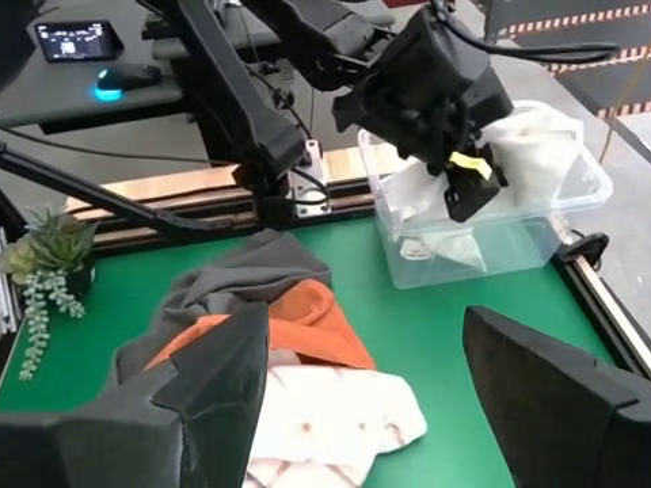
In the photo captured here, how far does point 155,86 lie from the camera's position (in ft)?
2.853

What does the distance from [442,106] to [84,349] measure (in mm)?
506

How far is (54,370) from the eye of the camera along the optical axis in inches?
20.77

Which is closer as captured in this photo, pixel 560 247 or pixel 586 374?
pixel 586 374

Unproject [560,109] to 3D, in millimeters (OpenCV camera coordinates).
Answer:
(1247, -715, 2297)

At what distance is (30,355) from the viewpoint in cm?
53.5

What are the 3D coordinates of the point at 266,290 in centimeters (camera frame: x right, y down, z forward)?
(-7.2, 5.7, 53.4)

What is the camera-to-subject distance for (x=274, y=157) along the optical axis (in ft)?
1.828

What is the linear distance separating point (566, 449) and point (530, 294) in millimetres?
533

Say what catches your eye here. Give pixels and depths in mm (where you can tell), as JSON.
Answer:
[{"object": "clear bin", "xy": [501, 232]}, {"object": "white towel", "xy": [540, 143], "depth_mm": 463}]

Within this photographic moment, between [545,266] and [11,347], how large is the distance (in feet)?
2.313

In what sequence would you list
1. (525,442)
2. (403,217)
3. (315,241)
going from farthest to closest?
(315,241) > (403,217) > (525,442)

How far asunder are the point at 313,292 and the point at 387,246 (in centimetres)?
11.6

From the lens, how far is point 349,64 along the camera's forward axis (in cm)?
40.8

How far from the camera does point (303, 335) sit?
1.506 ft

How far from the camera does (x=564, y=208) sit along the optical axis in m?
0.466

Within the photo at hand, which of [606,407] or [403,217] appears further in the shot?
[403,217]

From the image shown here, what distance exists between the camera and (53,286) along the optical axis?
1.785 ft
